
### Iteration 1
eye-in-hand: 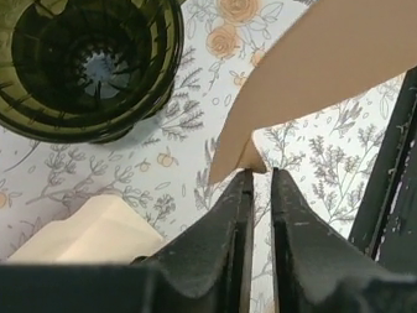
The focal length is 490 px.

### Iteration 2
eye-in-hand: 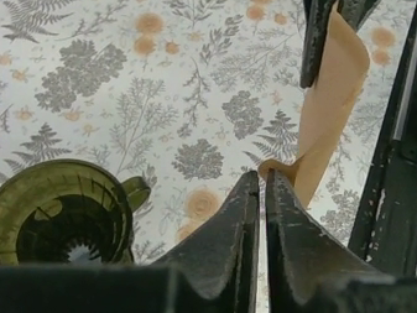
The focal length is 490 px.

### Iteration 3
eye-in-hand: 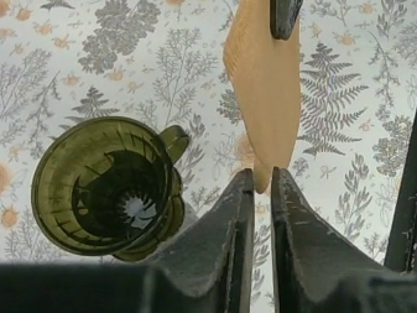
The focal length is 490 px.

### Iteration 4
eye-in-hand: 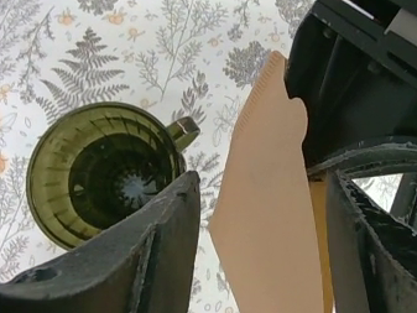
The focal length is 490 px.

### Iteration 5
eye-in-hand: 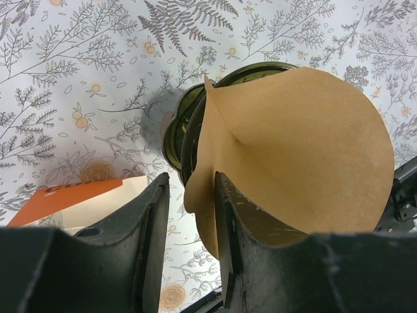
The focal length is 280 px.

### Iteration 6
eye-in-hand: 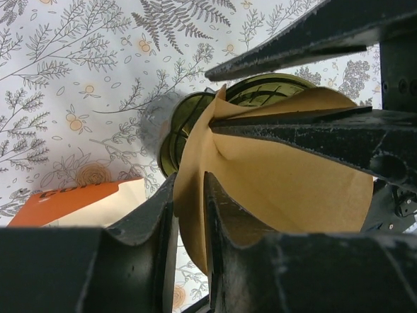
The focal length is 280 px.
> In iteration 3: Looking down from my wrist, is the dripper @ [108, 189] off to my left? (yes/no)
Yes
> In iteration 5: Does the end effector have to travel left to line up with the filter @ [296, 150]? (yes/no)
No
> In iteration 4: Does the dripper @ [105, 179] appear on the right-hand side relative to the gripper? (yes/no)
No
